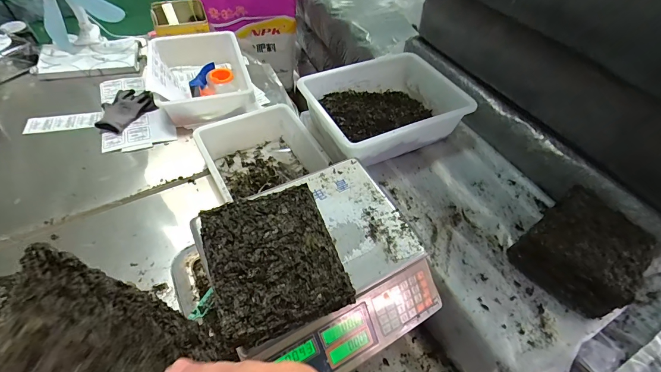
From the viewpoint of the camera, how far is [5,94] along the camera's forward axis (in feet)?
3.619

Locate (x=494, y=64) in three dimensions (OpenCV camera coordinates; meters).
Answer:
(0.411, -0.305, 0.851)

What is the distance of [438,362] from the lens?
0.702 m

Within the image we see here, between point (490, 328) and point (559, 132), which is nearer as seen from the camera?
point (490, 328)

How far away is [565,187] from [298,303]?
669mm

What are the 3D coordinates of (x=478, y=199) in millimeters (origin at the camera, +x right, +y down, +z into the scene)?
(337, 32, 773)

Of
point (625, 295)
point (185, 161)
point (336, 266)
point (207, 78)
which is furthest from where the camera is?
point (207, 78)

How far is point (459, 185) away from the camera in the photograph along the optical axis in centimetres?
79.6

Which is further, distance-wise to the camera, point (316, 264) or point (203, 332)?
point (316, 264)

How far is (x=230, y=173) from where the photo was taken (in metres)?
0.945

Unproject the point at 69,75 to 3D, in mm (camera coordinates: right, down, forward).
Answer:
(-876, -371, 1139)

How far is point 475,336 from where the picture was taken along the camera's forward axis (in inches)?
23.93

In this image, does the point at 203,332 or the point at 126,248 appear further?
the point at 126,248

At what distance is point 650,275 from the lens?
69.6 cm

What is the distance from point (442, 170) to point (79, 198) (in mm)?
906

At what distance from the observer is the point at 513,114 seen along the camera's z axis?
2.769 ft

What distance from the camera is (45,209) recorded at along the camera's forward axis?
82.1 cm

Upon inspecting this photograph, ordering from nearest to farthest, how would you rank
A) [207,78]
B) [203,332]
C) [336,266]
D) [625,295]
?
[203,332], [336,266], [625,295], [207,78]

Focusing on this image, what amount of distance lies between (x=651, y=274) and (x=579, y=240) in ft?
0.782

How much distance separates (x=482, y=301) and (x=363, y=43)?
100.2cm

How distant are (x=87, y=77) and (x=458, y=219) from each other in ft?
4.103

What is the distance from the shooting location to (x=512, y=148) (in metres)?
0.844

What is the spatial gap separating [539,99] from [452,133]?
0.671 ft
